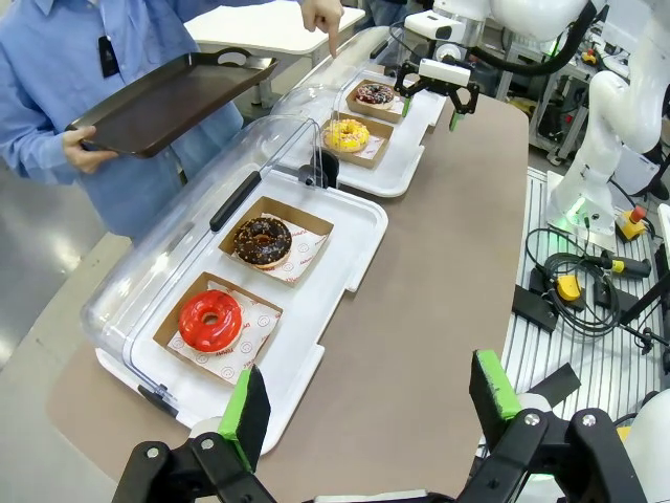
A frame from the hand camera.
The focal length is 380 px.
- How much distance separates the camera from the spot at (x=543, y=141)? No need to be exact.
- 220 cm
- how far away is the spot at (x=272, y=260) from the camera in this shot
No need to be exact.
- 57 cm
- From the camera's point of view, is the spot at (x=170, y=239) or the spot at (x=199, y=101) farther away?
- The spot at (x=199, y=101)
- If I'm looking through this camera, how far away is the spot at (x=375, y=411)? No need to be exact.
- 47 cm
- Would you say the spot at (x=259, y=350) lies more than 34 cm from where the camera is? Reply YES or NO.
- YES
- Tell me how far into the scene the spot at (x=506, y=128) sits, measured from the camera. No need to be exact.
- 88 cm
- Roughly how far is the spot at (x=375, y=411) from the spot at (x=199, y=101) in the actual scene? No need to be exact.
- 51 cm
